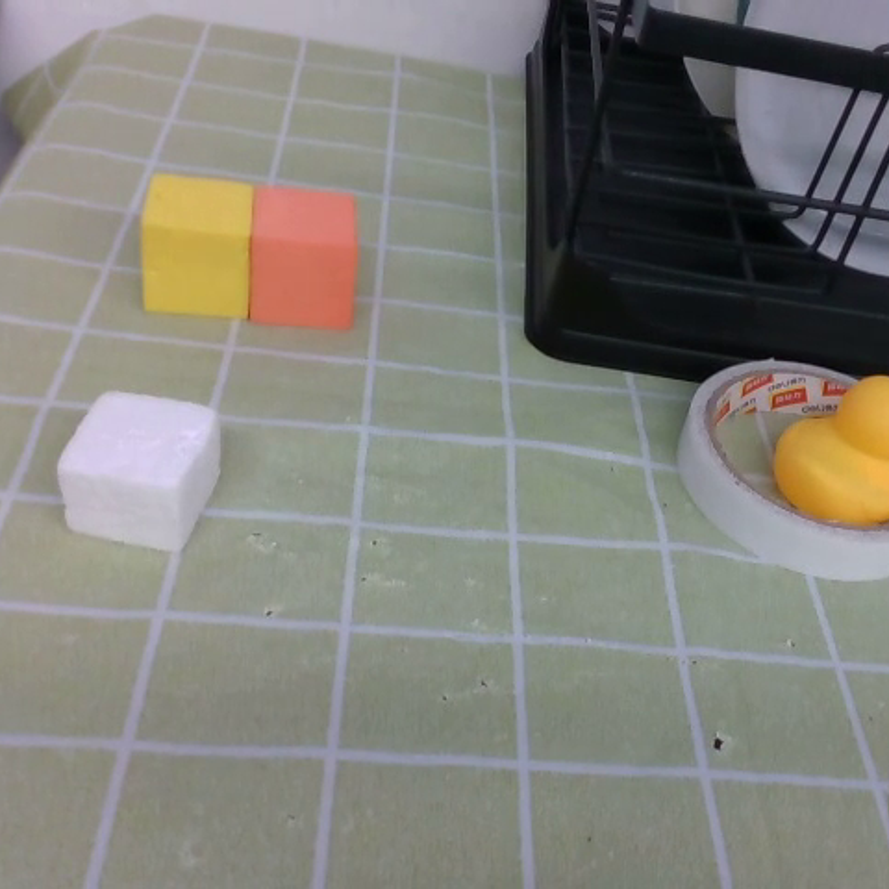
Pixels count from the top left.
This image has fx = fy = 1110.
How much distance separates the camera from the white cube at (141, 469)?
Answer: 32.1 centimeters
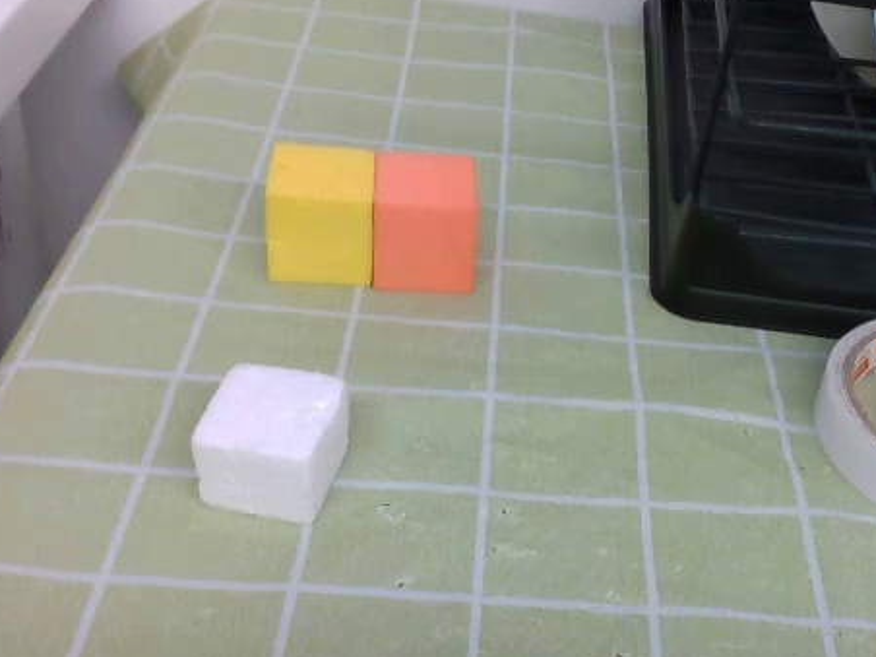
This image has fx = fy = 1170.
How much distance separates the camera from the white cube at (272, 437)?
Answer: 33.4 centimeters
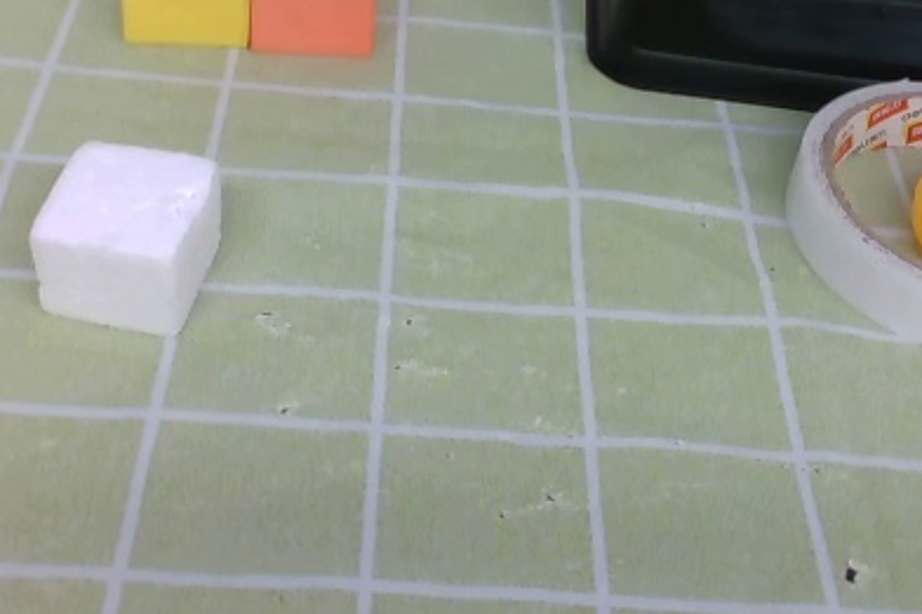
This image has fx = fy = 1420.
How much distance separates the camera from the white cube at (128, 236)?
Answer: 33.3 centimeters
